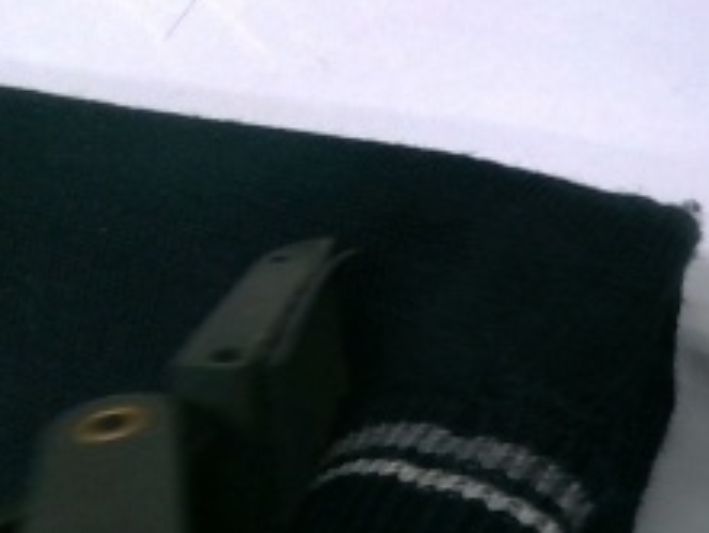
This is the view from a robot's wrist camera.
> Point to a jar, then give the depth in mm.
Not visible.
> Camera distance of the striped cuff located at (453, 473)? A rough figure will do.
~76 mm.
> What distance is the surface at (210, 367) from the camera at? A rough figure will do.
~72 mm.
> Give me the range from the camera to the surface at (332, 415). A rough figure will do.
~89 mm.
